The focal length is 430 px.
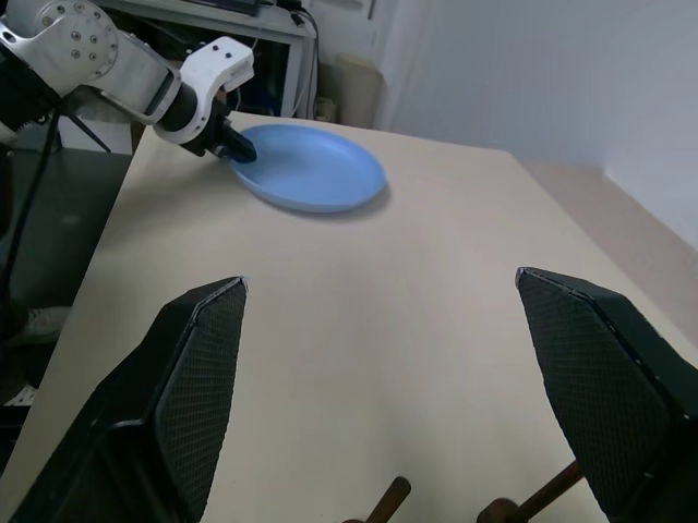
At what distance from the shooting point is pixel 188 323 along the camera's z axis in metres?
0.070

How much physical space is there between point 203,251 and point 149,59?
0.559 feet

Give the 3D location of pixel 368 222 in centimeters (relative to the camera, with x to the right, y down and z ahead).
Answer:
(2.6, -4.5, 49.1)

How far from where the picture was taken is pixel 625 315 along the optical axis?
7.1 centimetres

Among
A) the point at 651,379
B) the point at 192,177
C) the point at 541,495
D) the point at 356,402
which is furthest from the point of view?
the point at 192,177

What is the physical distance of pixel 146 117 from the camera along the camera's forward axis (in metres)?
0.386

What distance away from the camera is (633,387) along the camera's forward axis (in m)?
0.064

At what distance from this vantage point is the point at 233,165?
1.612ft

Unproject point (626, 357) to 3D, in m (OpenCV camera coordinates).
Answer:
(0.043, 0.015, 0.065)

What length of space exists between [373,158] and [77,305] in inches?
15.17

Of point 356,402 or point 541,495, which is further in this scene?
point 356,402

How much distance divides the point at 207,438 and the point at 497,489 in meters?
0.268

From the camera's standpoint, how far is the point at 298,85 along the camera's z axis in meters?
1.337

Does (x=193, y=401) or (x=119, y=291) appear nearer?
(x=193, y=401)

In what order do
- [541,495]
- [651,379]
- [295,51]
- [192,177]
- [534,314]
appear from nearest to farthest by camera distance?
1. [651,379]
2. [534,314]
3. [541,495]
4. [192,177]
5. [295,51]

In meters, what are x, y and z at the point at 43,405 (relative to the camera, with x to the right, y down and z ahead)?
(-0.186, 0.088, 0.263)

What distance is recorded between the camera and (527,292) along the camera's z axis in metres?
0.098

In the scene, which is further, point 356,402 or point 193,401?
point 356,402

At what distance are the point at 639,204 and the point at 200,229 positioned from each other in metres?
0.702

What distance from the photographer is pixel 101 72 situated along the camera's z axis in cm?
33.8

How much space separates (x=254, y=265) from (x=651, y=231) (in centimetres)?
61.0

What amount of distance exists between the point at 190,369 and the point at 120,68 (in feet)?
1.207

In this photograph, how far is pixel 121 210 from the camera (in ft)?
1.331
